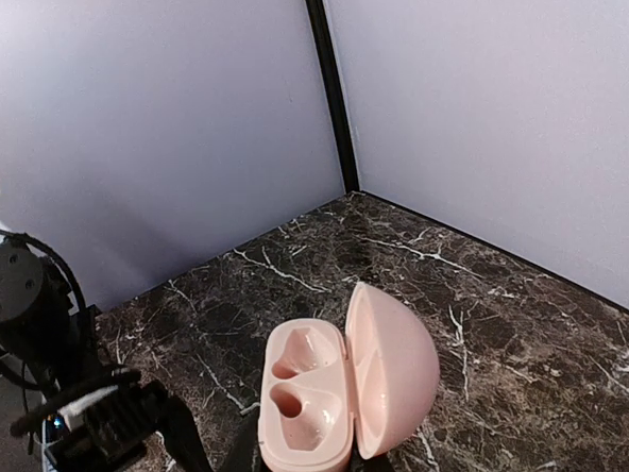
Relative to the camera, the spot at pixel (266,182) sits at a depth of 86 cm.
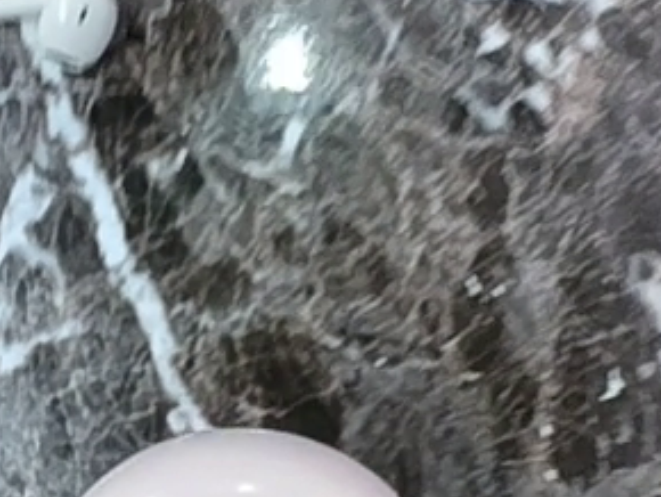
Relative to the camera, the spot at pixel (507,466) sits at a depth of 14 cm.
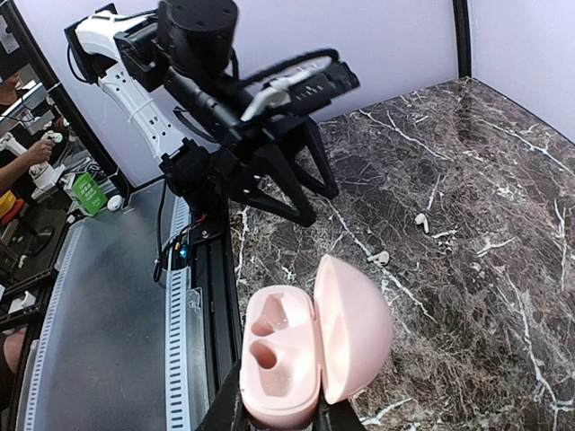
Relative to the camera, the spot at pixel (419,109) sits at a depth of 64 cm.
